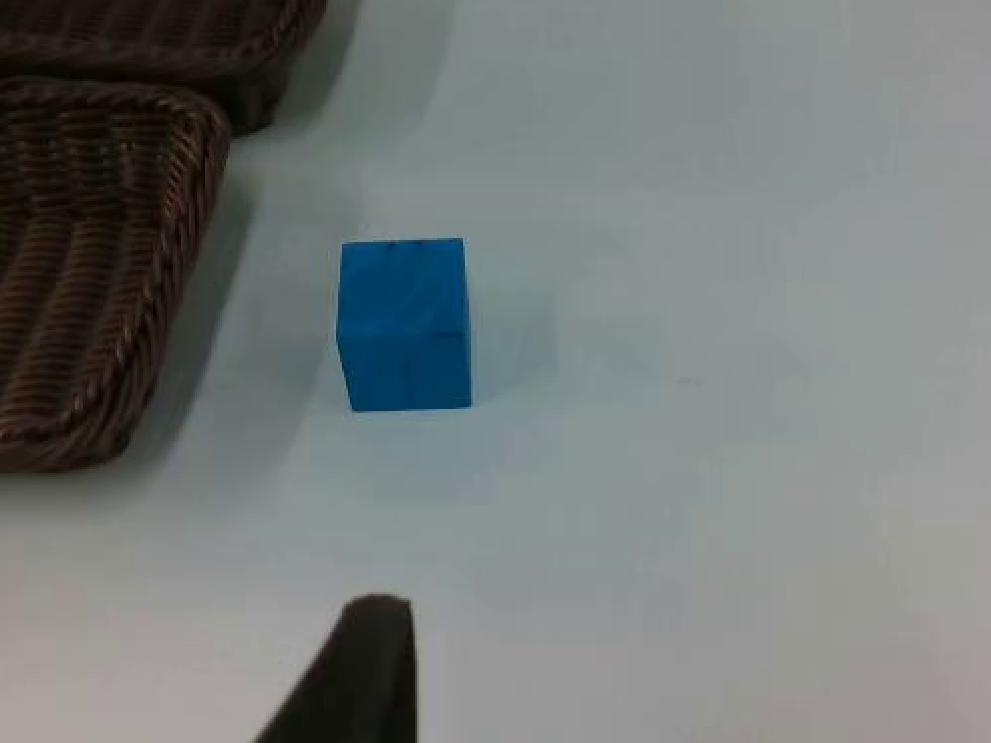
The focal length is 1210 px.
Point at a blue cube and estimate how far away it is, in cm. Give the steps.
Position in the image: (404, 298)
Edges: (399, 243), (405, 408)
Size in the image = √((405 − 399)² + (408 − 243)²) = 165 px
Physical size ≈ 6.6 cm
Distance from the camera = focal length × physical size ÷ size in the image = 1210 × 6.6 ÷ 165 = 48.4 cm
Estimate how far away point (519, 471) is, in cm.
46.5
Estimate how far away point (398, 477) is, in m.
0.466
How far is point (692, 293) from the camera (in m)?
0.519
